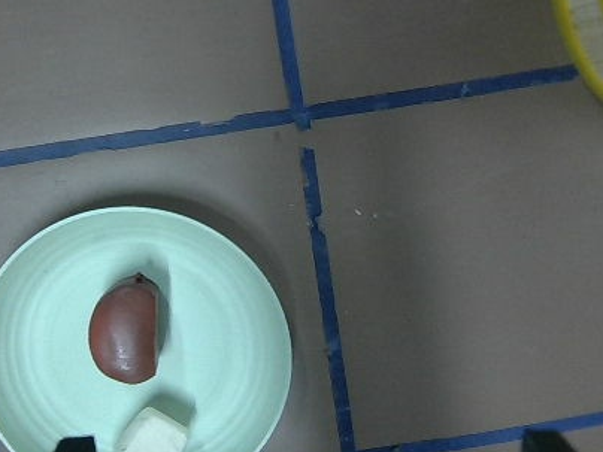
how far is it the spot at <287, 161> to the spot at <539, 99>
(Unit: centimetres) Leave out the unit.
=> 16.7
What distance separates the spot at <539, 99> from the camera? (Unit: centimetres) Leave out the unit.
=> 45.6
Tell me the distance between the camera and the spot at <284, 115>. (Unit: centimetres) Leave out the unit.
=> 44.0
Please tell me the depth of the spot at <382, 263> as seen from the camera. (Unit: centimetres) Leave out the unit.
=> 46.5
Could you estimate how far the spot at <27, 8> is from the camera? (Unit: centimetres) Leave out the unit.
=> 41.1
